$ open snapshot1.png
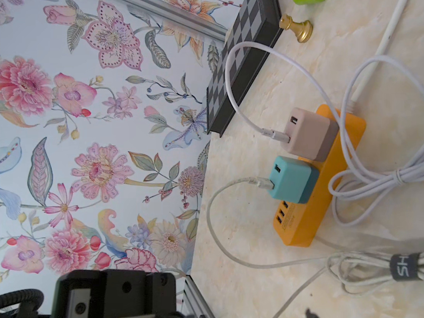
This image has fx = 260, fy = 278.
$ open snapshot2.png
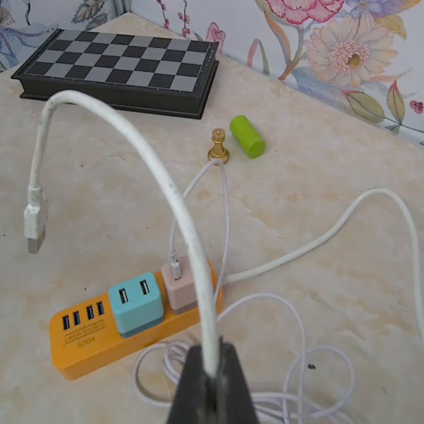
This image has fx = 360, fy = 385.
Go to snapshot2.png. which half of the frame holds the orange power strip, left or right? Left.
